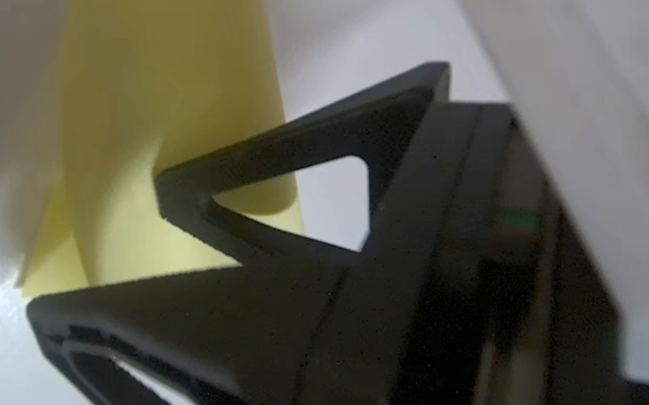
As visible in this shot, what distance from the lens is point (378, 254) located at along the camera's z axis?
0.084 metres

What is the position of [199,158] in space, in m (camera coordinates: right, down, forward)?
(-0.035, -0.011, 0.150)

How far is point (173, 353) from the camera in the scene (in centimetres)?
8.6

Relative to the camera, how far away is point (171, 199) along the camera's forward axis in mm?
148

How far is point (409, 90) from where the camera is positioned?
14.3 cm

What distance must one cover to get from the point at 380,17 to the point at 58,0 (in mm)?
123

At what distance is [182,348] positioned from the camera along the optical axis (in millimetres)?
86

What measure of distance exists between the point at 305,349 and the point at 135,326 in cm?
3.2

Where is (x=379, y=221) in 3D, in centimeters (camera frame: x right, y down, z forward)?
(0.7, 0.3, 9.1)

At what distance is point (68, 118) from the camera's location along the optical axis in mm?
124

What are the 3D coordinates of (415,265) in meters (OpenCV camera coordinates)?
(0.011, 0.008, 0.082)

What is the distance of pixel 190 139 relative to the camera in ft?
0.503

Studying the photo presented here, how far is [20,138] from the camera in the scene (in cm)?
11.6

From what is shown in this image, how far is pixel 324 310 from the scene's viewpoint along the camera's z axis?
8.3 cm
